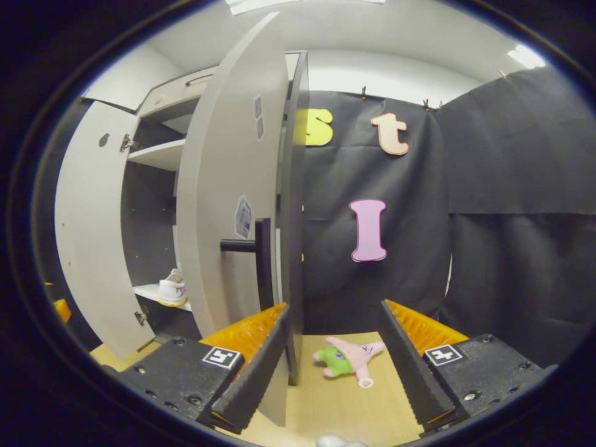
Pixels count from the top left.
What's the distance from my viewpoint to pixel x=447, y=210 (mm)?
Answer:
767
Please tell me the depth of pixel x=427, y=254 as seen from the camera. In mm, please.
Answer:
796
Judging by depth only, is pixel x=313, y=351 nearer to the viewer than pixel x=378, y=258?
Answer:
Yes.
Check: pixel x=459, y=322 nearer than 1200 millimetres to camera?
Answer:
Yes.
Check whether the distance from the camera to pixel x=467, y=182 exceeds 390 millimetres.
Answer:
Yes.
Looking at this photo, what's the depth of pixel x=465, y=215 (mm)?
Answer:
657
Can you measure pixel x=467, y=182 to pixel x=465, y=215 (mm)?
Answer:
172
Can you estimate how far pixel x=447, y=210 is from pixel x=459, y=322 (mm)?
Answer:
687
